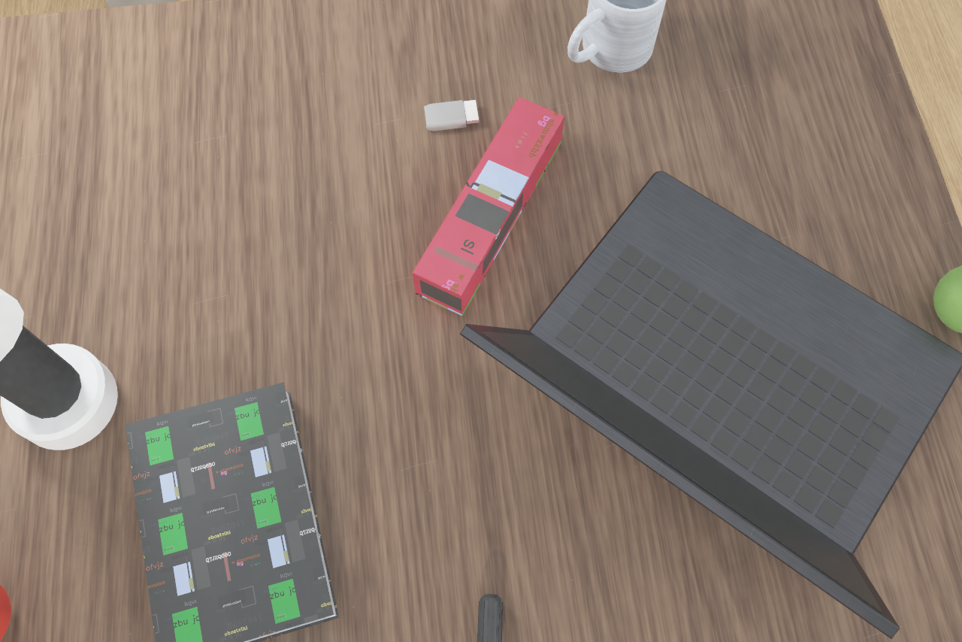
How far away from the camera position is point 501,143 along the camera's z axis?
31.13 inches

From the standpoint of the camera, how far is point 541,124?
79.9 centimetres

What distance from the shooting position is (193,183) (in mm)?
826

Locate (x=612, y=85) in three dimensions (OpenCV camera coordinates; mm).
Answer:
(128, -229, 870)

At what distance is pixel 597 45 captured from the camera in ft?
2.804

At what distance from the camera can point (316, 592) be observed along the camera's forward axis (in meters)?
0.658

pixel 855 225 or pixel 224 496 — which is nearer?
pixel 224 496

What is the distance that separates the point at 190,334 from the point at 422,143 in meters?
0.275

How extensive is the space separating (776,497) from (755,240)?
22.7 cm

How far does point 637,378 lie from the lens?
2.424 feet

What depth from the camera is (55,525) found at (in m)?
0.704

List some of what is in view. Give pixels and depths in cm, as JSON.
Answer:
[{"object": "mug", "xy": [617, 34], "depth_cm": 82.8}, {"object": "book", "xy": [228, 521], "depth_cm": 67.8}]

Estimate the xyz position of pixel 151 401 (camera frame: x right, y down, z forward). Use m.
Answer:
(-0.274, 0.067, 0.744)

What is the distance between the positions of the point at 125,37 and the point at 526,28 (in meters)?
0.401

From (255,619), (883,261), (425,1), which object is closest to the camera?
(255,619)

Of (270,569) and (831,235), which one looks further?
(831,235)

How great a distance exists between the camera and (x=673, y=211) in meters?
0.801

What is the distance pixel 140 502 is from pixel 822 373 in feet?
1.819
